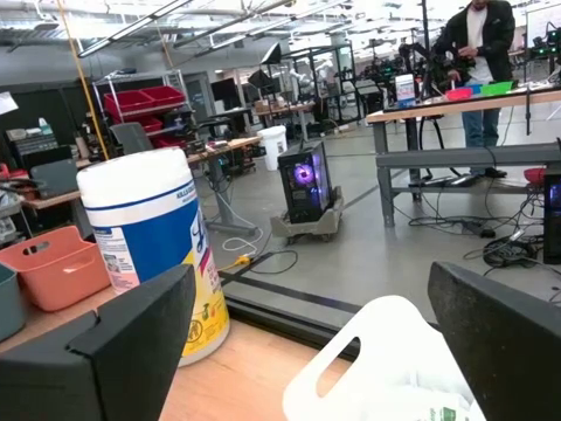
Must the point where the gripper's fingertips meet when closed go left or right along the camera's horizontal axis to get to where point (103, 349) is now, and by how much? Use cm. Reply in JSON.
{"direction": "left", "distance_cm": 3.7}

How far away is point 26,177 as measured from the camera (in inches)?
74.33

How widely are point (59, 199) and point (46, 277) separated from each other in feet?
4.79

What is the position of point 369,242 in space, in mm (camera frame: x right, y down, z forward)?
(520, 187, 2215)

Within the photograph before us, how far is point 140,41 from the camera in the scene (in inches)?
154.66

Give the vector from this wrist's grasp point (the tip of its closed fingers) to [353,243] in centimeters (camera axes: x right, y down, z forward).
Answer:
(42.0, 17.7, 212.8)

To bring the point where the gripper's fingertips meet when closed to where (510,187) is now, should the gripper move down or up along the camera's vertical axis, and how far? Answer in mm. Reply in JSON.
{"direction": "up", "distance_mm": 155}

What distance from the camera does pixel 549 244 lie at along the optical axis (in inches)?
70.31

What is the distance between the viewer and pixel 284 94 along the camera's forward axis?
4200 millimetres

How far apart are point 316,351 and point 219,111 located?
3703 mm

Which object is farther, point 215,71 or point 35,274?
point 215,71

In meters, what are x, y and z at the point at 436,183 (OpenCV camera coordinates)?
(0.922, -0.163, 2.251)

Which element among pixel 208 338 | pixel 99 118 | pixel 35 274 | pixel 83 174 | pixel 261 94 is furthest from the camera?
pixel 261 94

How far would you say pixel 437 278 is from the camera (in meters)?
0.10

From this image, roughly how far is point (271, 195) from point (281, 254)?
1.20 metres

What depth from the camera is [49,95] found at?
10.367 feet

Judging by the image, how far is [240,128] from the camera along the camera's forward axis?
3541 mm

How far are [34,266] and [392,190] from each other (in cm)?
198.6

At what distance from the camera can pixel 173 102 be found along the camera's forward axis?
10.931 feet

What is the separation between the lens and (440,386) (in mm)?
302

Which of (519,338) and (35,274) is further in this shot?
(35,274)

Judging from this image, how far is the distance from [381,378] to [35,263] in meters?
0.66

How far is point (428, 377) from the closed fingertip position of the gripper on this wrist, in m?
0.26

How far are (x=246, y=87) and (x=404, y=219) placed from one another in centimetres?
244.0

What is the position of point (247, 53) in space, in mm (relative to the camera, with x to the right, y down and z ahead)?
(-399, -1872, 4492)

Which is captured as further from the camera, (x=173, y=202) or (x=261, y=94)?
(x=261, y=94)

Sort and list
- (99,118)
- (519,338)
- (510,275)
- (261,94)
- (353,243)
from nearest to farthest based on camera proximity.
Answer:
(519,338) < (510,275) < (353,243) < (99,118) < (261,94)
